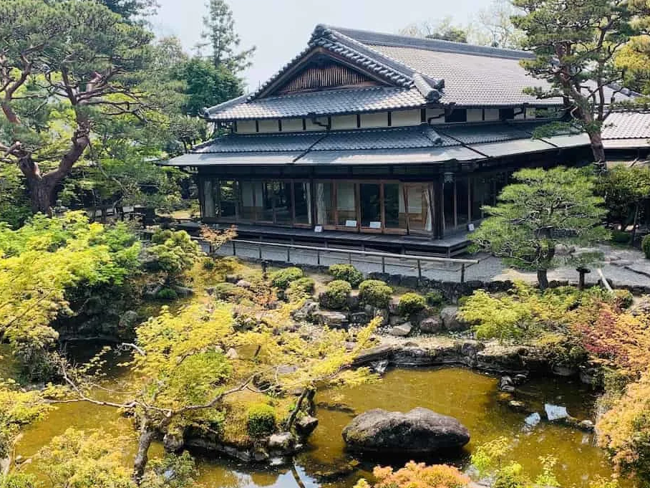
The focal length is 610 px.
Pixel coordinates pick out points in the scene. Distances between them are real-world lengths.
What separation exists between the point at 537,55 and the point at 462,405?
14.7 m

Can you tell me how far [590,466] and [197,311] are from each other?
7.81 m

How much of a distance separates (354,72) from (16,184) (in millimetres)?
14301

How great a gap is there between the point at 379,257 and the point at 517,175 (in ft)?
16.5

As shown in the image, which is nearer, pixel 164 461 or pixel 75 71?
pixel 164 461

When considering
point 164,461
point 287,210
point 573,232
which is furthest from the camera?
point 287,210

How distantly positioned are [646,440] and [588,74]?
688 inches

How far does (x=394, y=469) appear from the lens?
11311mm

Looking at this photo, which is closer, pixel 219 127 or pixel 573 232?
pixel 573 232

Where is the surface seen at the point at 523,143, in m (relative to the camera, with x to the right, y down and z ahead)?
(7.80, -3.93, 24.09)

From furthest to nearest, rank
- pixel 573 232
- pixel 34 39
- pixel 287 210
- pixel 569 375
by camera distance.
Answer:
pixel 287 210, pixel 34 39, pixel 573 232, pixel 569 375

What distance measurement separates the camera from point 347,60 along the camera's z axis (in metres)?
24.3

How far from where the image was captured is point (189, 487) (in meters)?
9.90

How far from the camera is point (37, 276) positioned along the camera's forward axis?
30.3ft

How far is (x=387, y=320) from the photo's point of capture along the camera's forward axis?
17457 millimetres

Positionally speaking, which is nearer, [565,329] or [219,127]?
[565,329]

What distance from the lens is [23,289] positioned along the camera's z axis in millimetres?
9075

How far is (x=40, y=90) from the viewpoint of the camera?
1171 inches

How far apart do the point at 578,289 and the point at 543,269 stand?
101 centimetres

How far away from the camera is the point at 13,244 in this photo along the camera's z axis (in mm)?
17025

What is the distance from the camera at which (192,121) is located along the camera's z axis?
25.7 metres

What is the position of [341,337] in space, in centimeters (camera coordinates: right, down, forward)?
(37, 205, 1333)

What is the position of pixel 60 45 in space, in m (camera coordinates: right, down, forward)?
(-9.20, -6.88, 21.25)
